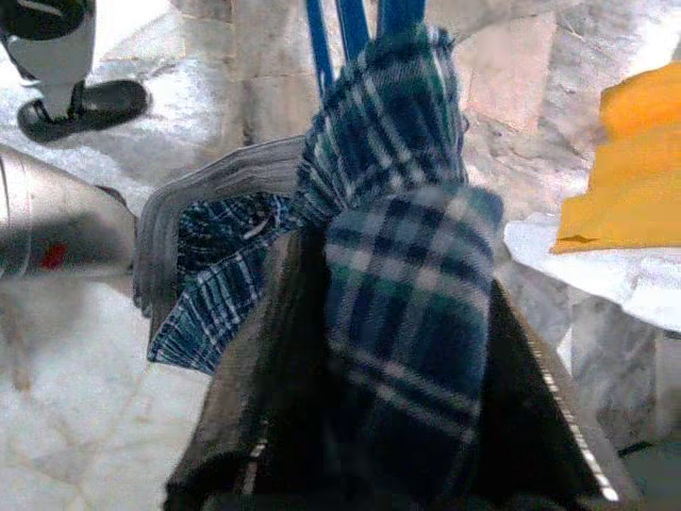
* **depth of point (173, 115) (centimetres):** 72.4
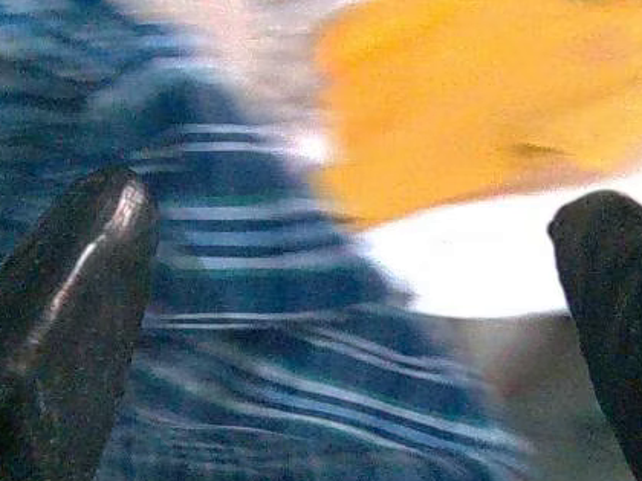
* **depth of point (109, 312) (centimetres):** 8.2
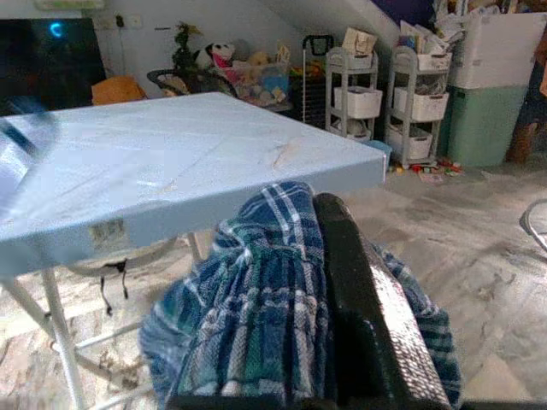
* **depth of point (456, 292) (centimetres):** 126.2
